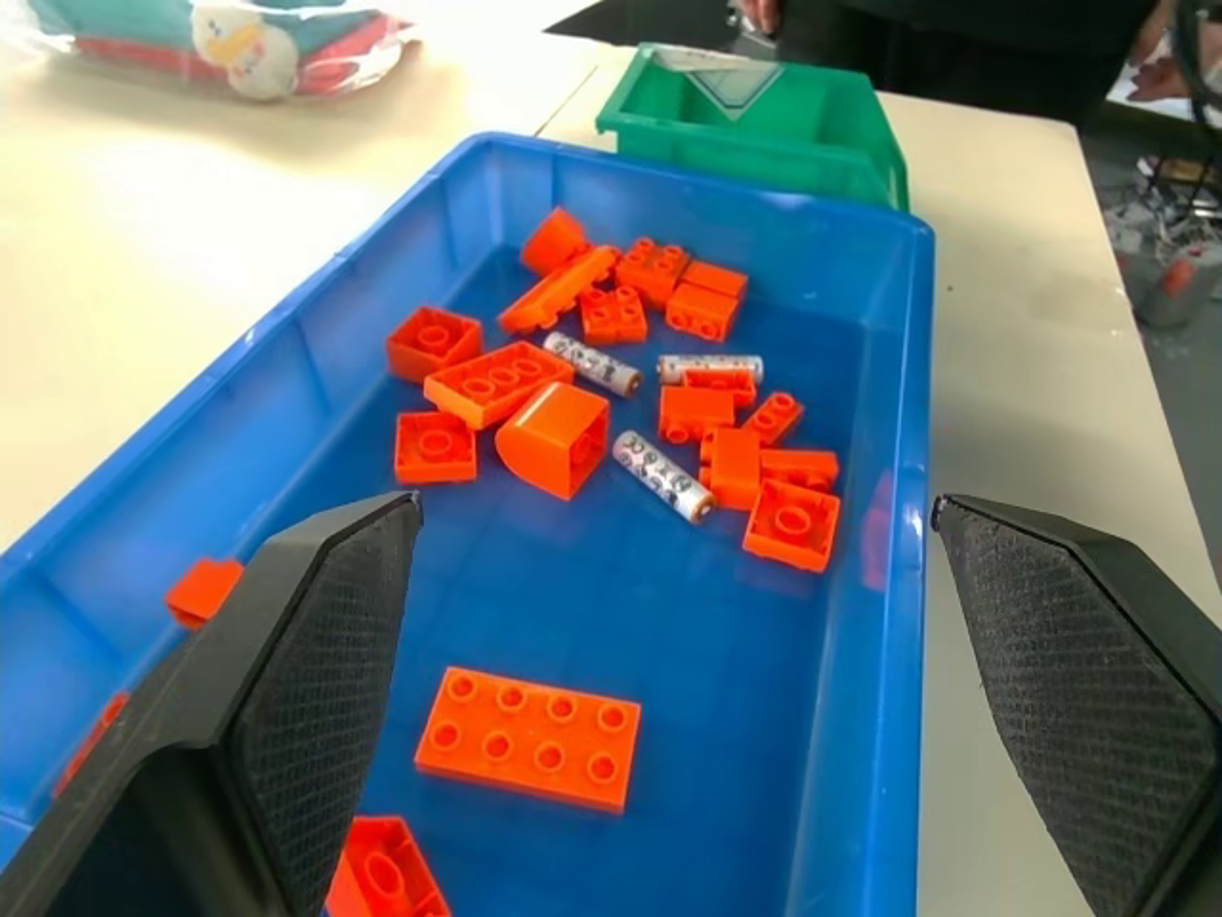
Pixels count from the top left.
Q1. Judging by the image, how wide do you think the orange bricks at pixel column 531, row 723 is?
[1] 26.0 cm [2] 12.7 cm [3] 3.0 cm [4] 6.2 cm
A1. 3

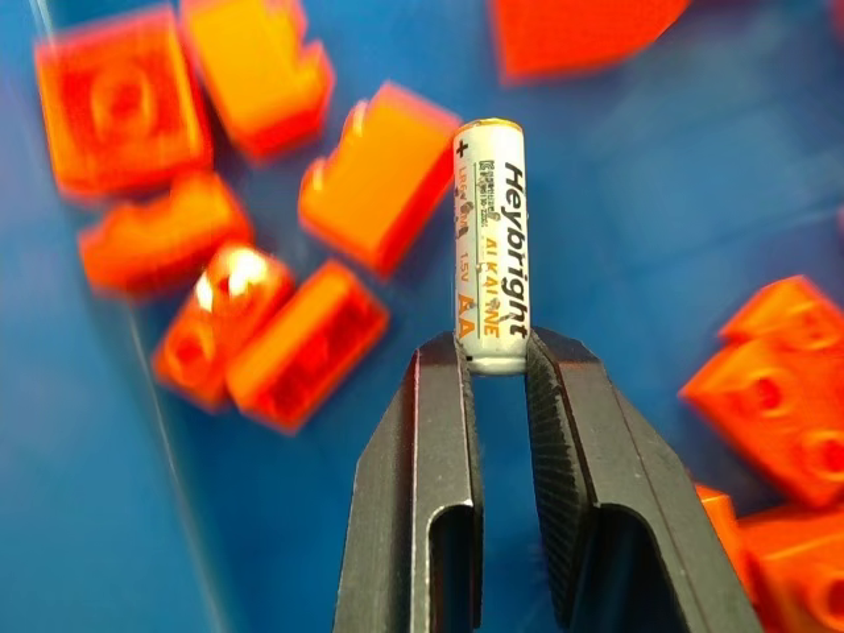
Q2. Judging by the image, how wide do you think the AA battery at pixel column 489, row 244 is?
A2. 1.3 cm

